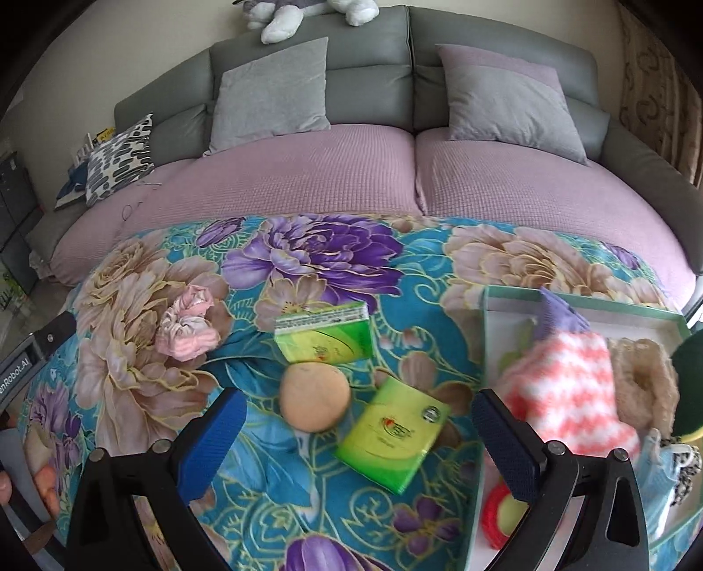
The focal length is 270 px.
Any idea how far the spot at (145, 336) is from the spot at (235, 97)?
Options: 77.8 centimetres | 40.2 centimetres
77.8 centimetres
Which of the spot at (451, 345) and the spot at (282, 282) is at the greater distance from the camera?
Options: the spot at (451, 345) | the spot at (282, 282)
the spot at (282, 282)
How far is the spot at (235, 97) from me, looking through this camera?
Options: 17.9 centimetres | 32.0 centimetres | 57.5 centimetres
57.5 centimetres
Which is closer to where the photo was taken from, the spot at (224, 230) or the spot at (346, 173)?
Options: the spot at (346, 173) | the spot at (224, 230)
the spot at (224, 230)
